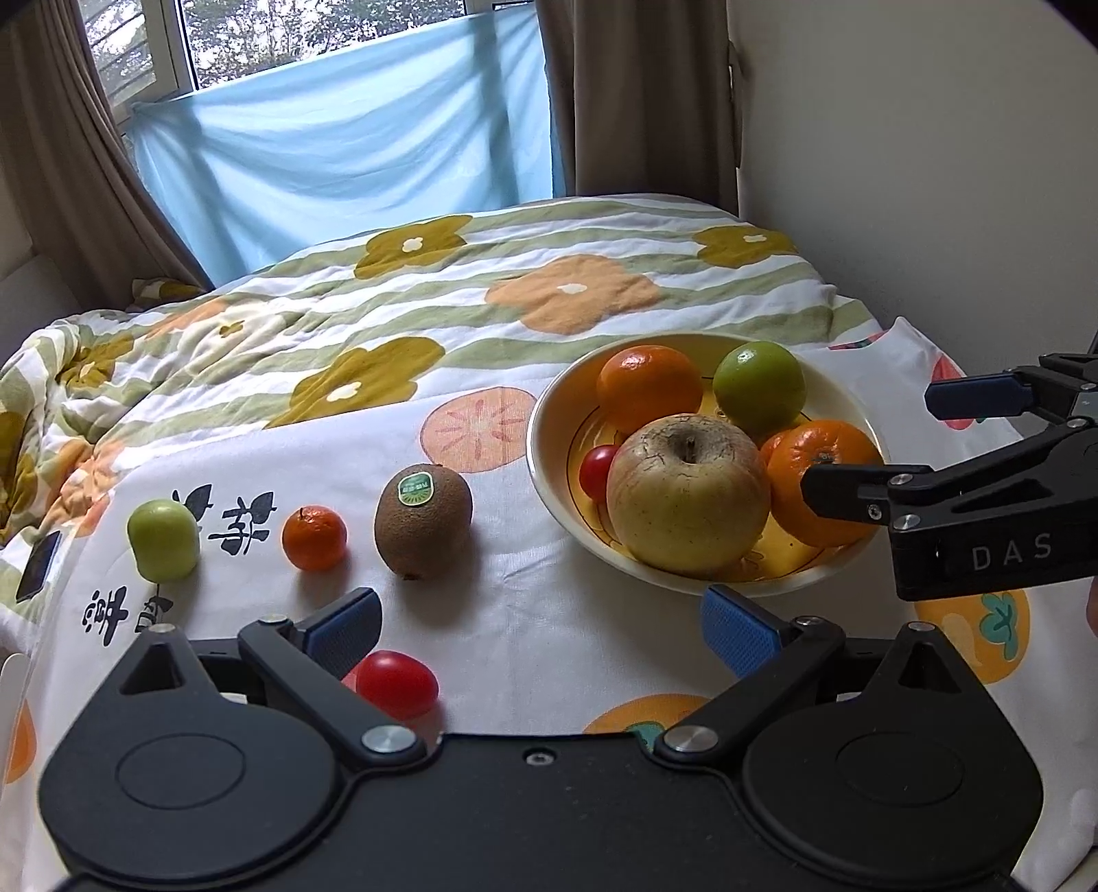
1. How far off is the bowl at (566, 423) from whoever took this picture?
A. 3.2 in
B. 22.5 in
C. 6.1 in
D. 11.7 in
D
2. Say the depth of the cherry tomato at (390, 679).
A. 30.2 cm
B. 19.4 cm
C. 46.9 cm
B
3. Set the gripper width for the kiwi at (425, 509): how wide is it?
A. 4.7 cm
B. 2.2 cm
A
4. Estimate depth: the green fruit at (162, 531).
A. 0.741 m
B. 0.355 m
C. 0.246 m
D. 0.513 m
C
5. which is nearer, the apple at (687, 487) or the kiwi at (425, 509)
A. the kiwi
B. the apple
B
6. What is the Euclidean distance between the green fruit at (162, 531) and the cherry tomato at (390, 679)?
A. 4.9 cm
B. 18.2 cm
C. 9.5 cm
B
